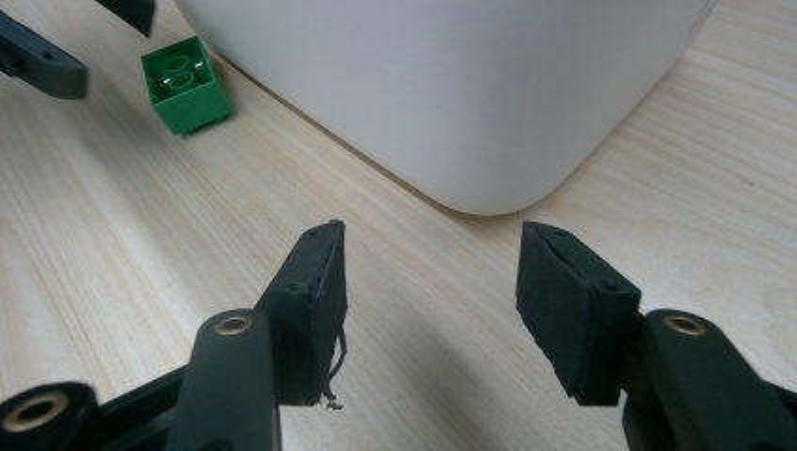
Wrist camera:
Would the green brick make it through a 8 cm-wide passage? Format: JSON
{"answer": true}

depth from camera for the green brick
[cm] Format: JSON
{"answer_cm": 19.5}

